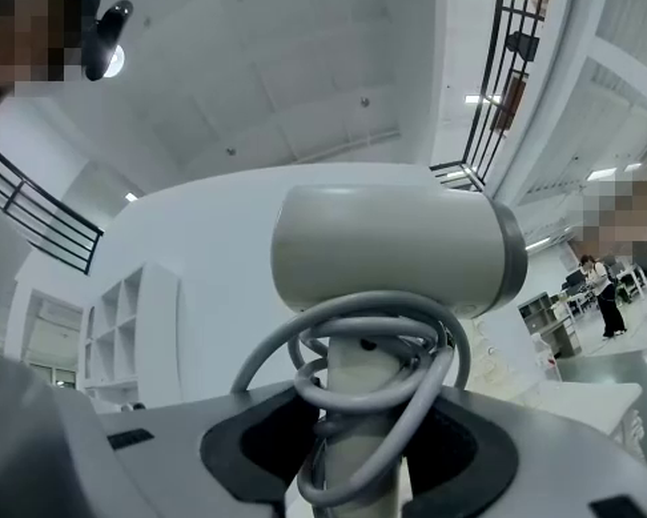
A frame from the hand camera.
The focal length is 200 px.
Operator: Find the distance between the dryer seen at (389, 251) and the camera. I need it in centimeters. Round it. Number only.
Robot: 8
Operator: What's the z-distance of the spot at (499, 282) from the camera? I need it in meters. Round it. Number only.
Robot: 0.07
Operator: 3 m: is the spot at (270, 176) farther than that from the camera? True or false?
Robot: False
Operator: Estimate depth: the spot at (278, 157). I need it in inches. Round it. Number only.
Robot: 179
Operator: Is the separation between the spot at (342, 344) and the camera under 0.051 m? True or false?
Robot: False
